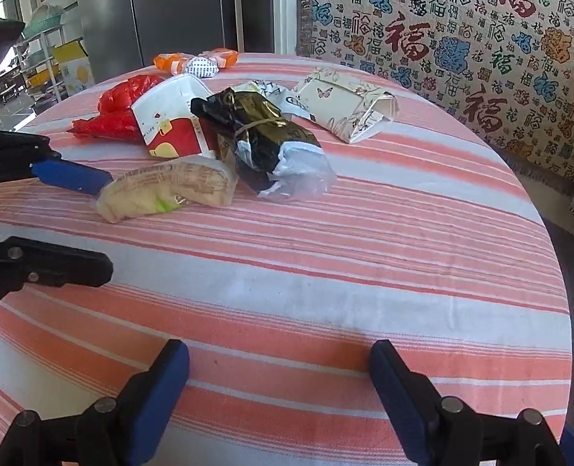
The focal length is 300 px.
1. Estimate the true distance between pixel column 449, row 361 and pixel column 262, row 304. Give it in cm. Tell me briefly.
The Euclidean distance from pixel column 449, row 361 to pixel column 262, row 304 measures 8.6 cm.
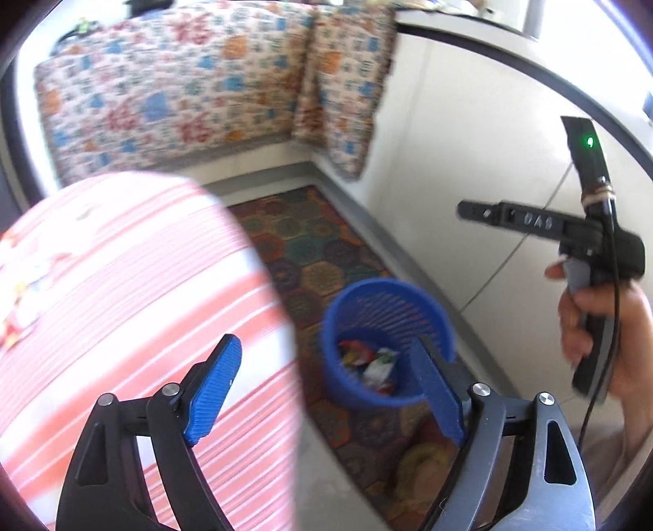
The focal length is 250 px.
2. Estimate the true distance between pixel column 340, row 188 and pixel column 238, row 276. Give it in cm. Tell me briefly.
The Euclidean distance from pixel column 340, row 188 to pixel column 238, row 276 measures 78.2 cm.
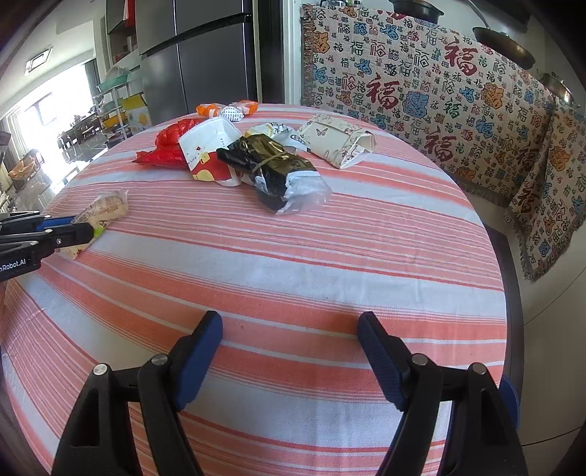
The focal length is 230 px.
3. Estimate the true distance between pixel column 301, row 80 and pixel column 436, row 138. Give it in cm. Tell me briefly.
The Euclidean distance from pixel column 301, row 80 to pixel column 436, row 138 measures 49.8 cm.
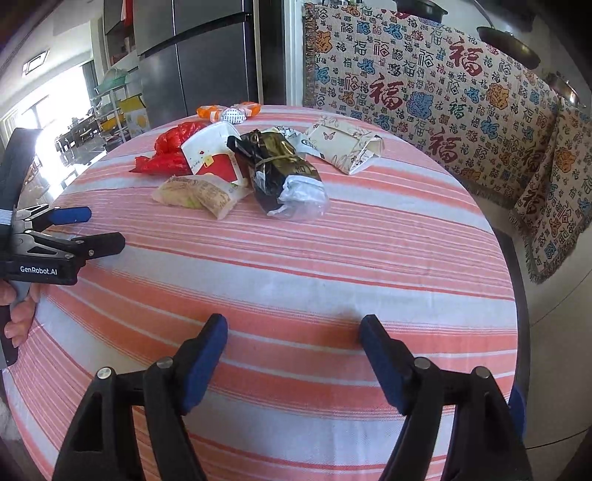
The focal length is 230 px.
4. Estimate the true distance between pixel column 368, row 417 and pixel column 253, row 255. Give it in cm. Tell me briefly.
The Euclidean distance from pixel column 368, row 417 to pixel column 253, row 255 measures 11.5 cm.
